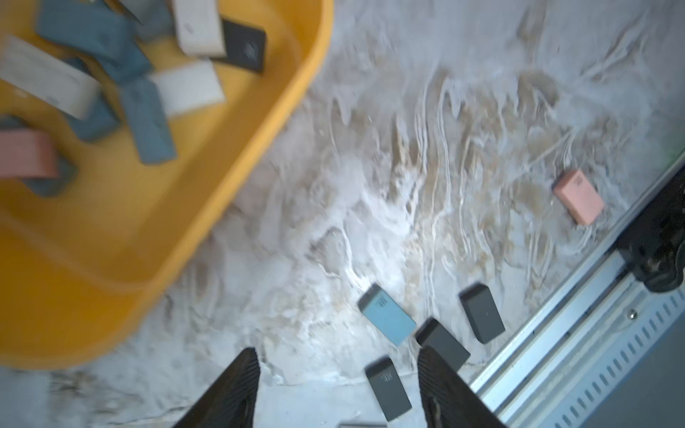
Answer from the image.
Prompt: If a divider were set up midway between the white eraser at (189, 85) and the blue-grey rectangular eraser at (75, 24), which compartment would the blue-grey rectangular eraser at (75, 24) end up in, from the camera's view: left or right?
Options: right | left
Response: left

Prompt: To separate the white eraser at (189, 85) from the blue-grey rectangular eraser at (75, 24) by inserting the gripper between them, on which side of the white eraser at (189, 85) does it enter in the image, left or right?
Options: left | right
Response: left

